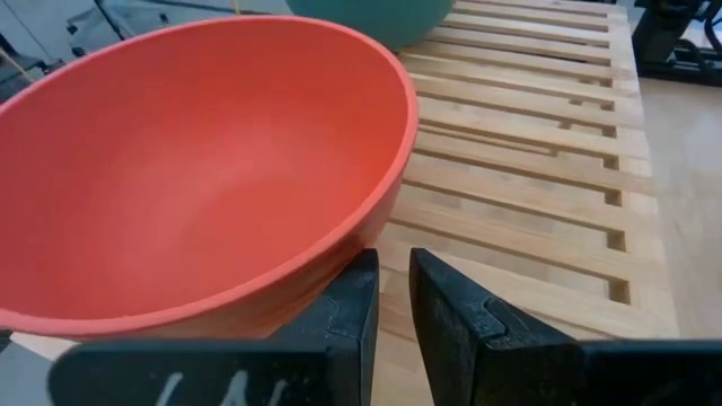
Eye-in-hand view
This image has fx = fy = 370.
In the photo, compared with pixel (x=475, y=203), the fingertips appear lower.
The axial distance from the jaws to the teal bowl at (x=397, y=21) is 16.6 centimetres.
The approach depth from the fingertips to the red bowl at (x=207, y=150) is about 7.9 centimetres.
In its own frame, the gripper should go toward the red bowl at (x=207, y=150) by 8.7 centimetres left and 2.1 centimetres up.
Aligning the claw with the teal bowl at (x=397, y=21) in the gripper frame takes 1.1 centimetres right and 8.8 centimetres up.
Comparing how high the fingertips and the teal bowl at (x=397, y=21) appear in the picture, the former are lower.
